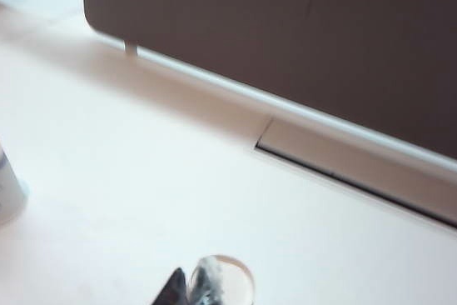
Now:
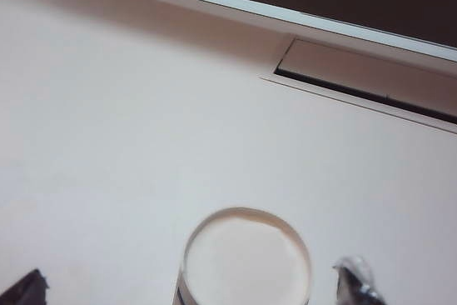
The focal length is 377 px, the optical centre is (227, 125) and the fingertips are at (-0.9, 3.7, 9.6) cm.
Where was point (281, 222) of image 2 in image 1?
[243, 264]
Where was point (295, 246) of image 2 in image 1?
[248, 277]
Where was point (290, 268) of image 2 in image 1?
[244, 289]
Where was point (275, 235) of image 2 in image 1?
[238, 271]
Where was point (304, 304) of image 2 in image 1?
out of view
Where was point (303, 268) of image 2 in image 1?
[250, 289]
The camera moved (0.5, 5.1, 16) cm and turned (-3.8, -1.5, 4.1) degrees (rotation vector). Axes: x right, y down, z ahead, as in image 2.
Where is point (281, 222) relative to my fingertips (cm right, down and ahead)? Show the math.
Match in image 1: (243, 264)
Lens distortion: small
Corrected for the turn = (243, 264) rotated by (3.8, 1.5, -4.1) degrees = (261, 235)
Shift in x = 261 - 281 = -20 px
Pixels from centre = 261 - 227 = 34 px
Depth = (focal length × move right - pixels from centre × move ahead) / shift = (377 × 0.5 - 34 × 16) / (-20) = (188.5 - 544) / (-20) = -355.5 / (-20) = 17.8 cm
Right of the camera = (x - centre x) × depth / focal length = (281 - 227) × 17.8 / 377 = 2.5 cm
Down from the camera = (y - centre y) × depth / focal length = (222 - 125) × 17.8 / 377 = 4.6 cm
From the fingertips = (right, down, depth) - fingertips = (2.5, 4.6, 17.8) - (-0.9, 3.7, 9.6) = (3.4, 0.9, 8.2) cm
Is that point where the fingertips would close? no
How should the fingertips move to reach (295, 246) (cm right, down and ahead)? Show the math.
Match in image 1: (248, 277)
Lens distortion: small
Corrected for the turn = (248, 277) rotated by (3.8, 1.5, -4.1) degrees = (267, 247)
Shift in x = 267 - 295 = -28 px
Pixels from centre = 267 - 227 = 40 px
Depth = (focal length × move right - pixels from centre × move ahead) / shift = (377 × 0.5 - 40 × 16) / (-28) = (188.5 - 640) / (-28) = -451.5 / (-28) = 16.1 cm
Right of the camera = (x - centre x) × depth / focal length = (295 - 227) × 16.1 / 377 = 2.9 cm
Down from the camera = (y - centre y) × depth / focal length = (246 - 125) × 16.1 / 377 = 5.2 cm
From the fingertips = (right, down, depth) - fingertips = (2.9, 5.2, 16.1) - (-0.9, 3.7, 9.6) = (3.8, 1.5, 6.5) cm
Is that point where the fingertips would close? no
